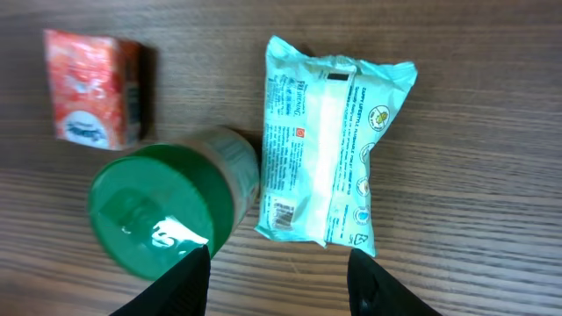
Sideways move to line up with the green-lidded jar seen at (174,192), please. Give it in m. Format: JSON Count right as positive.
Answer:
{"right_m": -0.045}
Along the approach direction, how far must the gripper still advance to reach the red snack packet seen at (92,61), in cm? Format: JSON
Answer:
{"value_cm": 11.5}
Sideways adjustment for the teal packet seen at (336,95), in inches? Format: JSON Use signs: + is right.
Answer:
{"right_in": 1.1}
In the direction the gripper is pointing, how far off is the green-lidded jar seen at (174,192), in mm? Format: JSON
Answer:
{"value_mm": 34}
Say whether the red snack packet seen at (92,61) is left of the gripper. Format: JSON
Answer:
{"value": true}
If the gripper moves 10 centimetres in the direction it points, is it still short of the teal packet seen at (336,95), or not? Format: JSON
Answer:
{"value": false}
